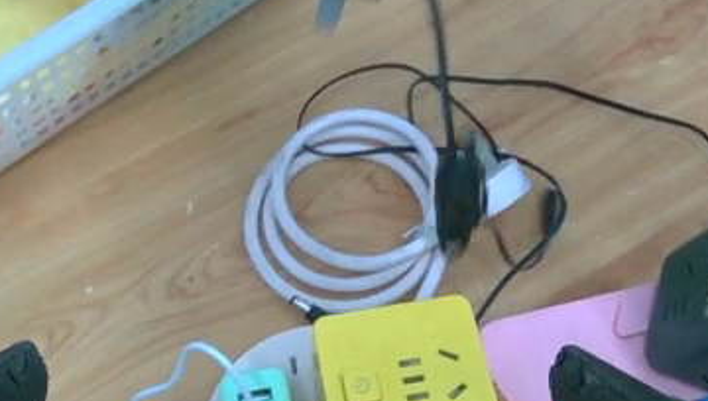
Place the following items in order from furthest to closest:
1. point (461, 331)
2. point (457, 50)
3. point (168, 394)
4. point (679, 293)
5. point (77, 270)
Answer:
1. point (457, 50)
2. point (77, 270)
3. point (168, 394)
4. point (679, 293)
5. point (461, 331)

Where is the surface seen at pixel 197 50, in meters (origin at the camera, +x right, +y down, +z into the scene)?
(-0.089, -0.084, 0.480)

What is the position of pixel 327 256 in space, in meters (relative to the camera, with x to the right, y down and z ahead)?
(-0.013, 0.027, 0.402)

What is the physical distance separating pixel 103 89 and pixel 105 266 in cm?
9.3

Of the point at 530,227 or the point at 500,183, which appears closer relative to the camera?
the point at 500,183

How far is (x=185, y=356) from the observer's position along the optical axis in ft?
1.277

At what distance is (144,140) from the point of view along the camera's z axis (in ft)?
1.477

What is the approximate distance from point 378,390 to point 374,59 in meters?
0.233

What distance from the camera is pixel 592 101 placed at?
1.525 ft

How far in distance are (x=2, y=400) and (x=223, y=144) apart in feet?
1.093

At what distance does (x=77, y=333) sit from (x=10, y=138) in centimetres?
10.1

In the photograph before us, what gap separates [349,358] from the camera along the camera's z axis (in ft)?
0.986

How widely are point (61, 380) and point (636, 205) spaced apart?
11.52 inches

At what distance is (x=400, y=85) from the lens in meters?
0.469

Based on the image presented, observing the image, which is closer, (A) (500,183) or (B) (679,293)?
(B) (679,293)

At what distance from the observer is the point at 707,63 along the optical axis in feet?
1.567

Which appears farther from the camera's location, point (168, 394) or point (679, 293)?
point (168, 394)

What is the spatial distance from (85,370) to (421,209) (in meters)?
0.182

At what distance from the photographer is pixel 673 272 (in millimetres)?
354

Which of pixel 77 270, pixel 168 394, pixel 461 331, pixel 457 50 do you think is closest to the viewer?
pixel 461 331

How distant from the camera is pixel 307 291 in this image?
1.331ft

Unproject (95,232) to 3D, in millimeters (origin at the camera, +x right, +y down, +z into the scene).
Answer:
(-132, 17, 423)

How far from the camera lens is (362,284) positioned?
0.401 meters
